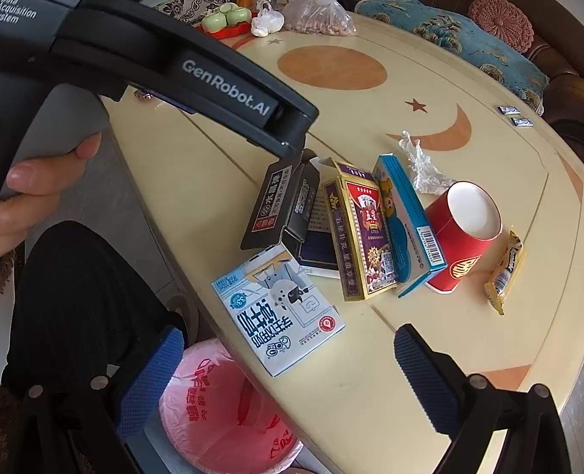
Given pixel (428, 137) and pixel (398, 223), return the one closer to the camera.
A: pixel (398, 223)
B: pixel (428, 137)
A: pixel (398, 223)
Pixel (469, 229) — depth?
A: 0.158 m
B: 0.298 m
A: 0.158 m
Is pixel (395, 410) nearer to the camera than pixel (368, 155), or the other way round?
A: pixel (368, 155)
B: pixel (395, 410)
B: pixel (395, 410)
Distance of pixel (420, 391) from the lens?
A: 0.114 m
B: 0.224 m
C: 0.159 m
D: 0.081 m
D: 0.081 m
Work out how far pixel (417, 429) is from the camera's viewpoint.
A: 0.167 m
B: 0.433 m
C: 0.269 m
A: 0.167 m
